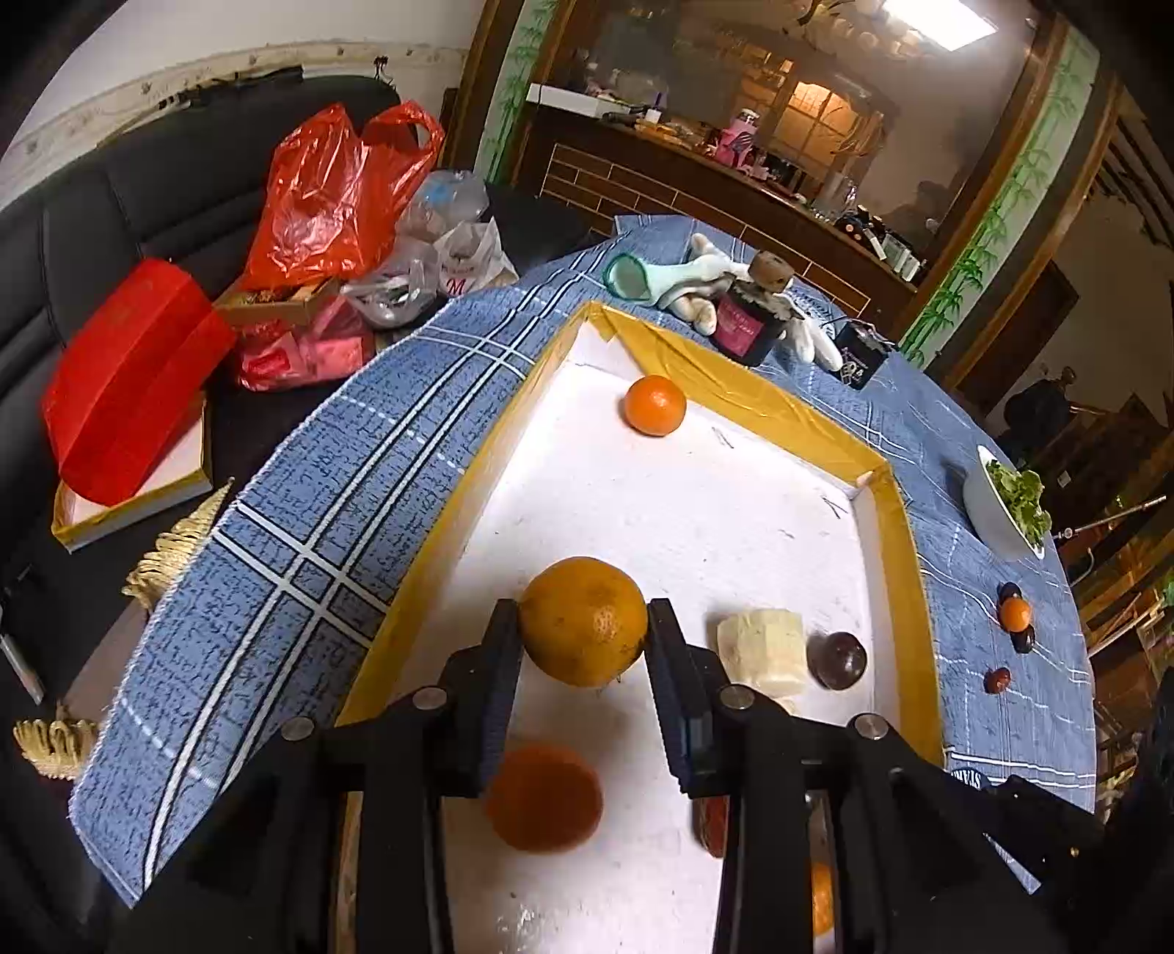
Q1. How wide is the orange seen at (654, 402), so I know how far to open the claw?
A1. The orange seen at (654, 402) is approximately 3.2 cm in width.

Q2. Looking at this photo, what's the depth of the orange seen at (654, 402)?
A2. The orange seen at (654, 402) lies at roughly 22.8 cm from the camera.

